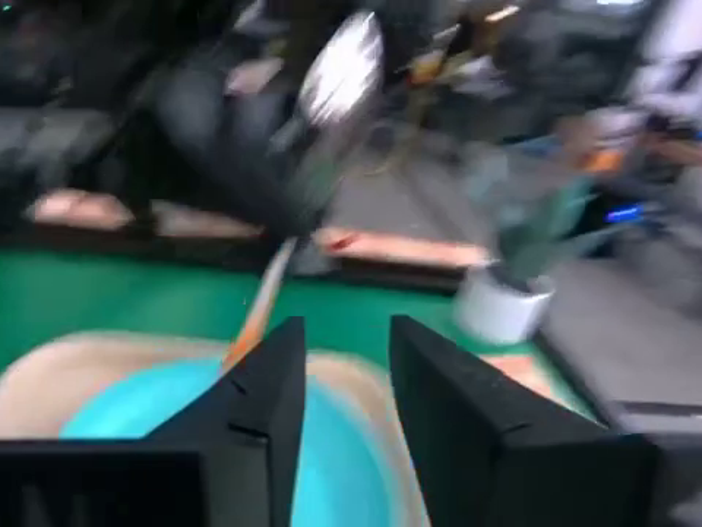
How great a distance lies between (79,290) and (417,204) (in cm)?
292.0

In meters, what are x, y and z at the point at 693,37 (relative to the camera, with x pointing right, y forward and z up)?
(2.579, 3.765, 1.703)

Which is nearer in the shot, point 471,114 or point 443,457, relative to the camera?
point 443,457

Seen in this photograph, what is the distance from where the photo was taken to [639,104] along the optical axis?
361.9 cm

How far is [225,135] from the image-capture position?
0.158 m

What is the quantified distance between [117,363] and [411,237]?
2411 millimetres

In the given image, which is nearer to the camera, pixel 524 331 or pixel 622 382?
pixel 524 331

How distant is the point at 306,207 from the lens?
161 mm

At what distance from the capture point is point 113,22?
161 mm

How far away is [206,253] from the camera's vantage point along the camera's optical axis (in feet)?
2.058

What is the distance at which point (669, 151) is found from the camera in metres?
3.152

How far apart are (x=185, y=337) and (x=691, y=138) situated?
374.0cm

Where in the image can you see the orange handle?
(261, 311)

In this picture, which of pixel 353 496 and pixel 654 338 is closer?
pixel 353 496

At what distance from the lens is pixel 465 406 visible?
6.9cm

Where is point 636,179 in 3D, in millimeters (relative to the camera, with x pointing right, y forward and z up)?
(1978, 3442, 583)

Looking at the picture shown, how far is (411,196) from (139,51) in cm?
330.4

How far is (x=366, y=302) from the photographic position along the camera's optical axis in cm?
64.1
